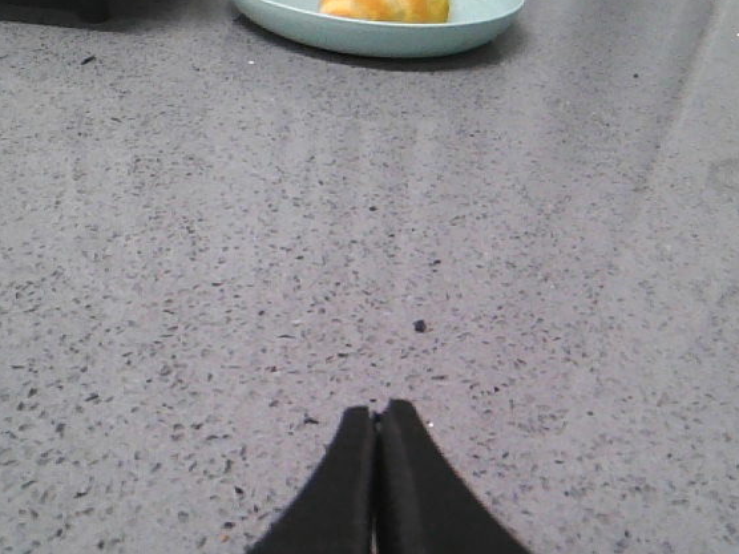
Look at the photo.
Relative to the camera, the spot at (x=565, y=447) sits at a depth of 7.2 inches.
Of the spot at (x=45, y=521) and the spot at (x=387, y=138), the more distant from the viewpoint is the spot at (x=387, y=138).
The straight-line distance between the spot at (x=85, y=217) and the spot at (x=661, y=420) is 8.1 inches.
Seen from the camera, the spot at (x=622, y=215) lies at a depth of 11.2 inches.
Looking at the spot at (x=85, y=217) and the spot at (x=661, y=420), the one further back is the spot at (x=85, y=217).
